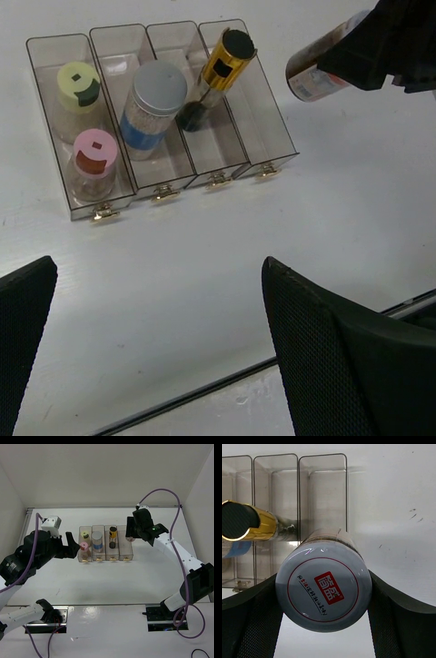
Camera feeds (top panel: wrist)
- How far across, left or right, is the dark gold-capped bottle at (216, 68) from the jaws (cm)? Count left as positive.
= -5.5
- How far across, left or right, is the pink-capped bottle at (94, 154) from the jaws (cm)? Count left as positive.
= 7.6
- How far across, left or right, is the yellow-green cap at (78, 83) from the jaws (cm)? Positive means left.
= 9.7
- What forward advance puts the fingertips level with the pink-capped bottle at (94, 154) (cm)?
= 21.2
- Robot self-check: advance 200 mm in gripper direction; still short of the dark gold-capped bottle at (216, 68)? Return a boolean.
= True
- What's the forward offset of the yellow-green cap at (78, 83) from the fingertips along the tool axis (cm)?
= 27.9
